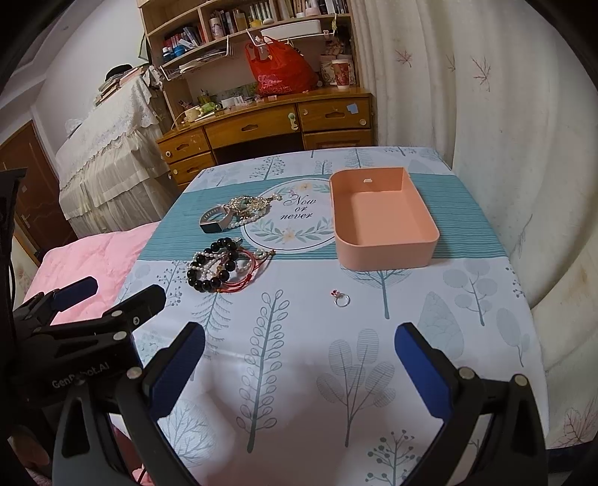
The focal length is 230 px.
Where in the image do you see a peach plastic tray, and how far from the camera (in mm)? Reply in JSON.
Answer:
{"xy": [385, 254], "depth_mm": 249}

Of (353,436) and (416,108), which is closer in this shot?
(353,436)

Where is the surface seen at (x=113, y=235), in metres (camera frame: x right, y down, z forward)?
(-0.823, -0.097, 0.755)

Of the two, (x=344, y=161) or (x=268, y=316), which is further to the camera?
(x=344, y=161)

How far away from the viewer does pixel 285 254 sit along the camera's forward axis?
0.318 meters

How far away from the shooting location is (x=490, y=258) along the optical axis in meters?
0.244

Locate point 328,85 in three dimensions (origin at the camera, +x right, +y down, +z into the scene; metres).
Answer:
(0.169, -1.023, 1.072)

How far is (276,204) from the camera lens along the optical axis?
0.405 meters

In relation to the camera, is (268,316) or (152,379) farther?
(268,316)

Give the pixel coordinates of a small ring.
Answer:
[342,299]

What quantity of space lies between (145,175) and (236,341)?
134.5cm

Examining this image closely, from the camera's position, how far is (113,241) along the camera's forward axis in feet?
2.345

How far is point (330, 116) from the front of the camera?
35.62 inches

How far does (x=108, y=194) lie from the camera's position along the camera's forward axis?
45.15 inches

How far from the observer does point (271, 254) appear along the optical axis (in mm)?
322

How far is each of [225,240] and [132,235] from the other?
65.8 cm

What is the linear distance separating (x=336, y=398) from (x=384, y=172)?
339 mm

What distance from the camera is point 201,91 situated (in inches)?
46.98

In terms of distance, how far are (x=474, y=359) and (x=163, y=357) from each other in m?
0.266
